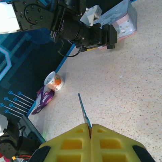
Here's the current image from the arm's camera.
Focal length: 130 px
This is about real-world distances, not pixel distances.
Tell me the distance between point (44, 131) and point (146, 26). Estimated: 52.5 centimeters.
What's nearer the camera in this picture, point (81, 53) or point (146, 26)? That would be point (146, 26).
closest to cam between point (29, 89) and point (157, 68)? point (157, 68)
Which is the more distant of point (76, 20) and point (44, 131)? Point (44, 131) is further away.
